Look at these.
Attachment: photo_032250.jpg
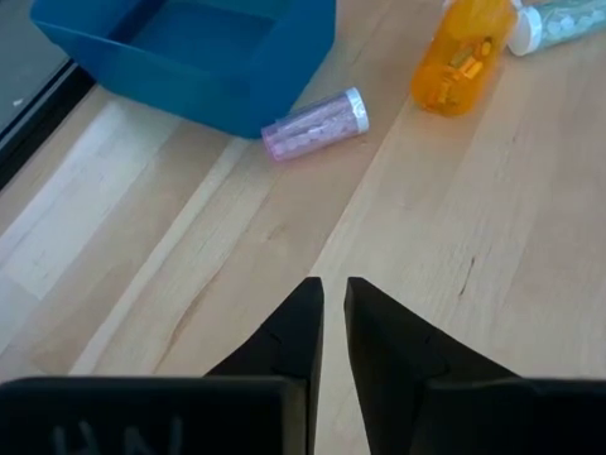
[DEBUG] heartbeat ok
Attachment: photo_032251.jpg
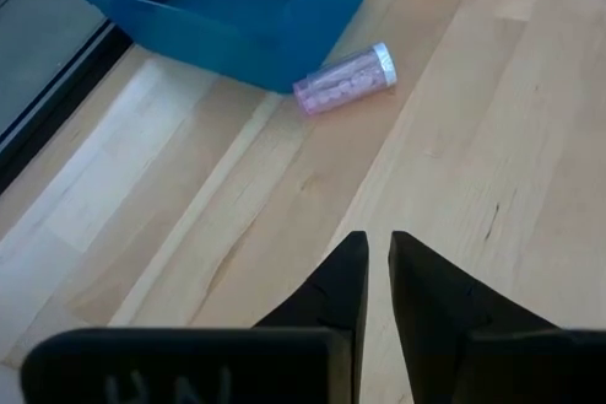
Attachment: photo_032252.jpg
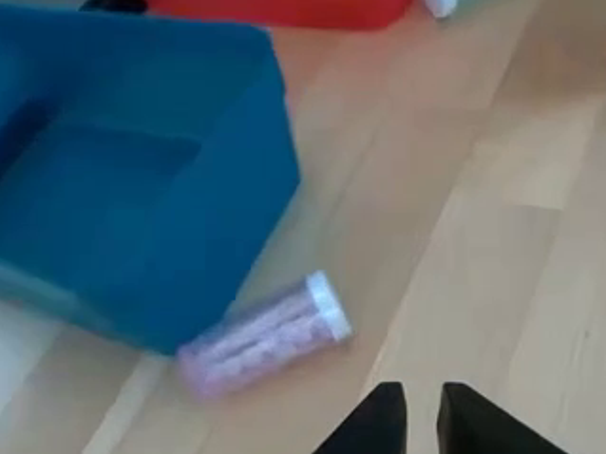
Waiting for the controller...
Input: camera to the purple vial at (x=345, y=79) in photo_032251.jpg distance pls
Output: About 24.6 cm.
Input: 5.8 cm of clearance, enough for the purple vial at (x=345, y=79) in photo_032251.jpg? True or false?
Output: True.
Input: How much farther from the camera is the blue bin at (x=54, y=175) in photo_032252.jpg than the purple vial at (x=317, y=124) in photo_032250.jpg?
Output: 7.6 cm.
